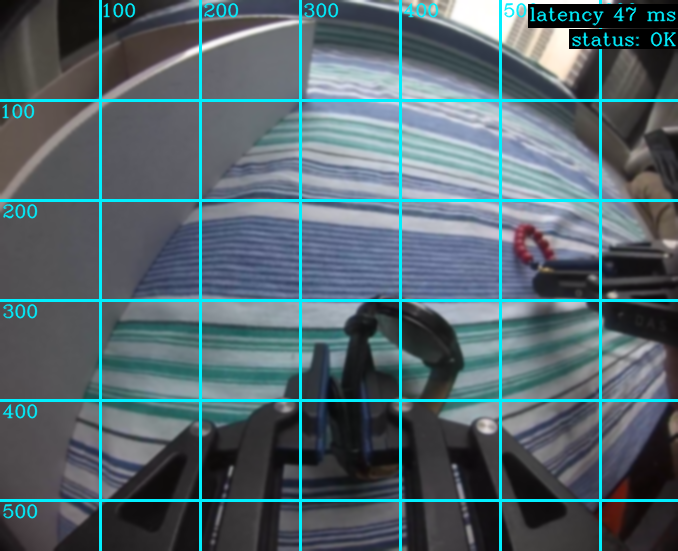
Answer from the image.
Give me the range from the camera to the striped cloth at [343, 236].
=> about 16.7 cm
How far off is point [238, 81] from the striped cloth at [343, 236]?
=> about 12.9 cm
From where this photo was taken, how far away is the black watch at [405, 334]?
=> about 10.5 cm
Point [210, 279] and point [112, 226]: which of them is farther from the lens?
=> point [210, 279]
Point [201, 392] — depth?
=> about 10.9 cm
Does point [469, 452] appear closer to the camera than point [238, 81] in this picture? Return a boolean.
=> true
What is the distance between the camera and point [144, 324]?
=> about 11.8 cm
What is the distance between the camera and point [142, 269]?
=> about 12.8 cm
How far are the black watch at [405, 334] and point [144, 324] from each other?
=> about 13.1 cm
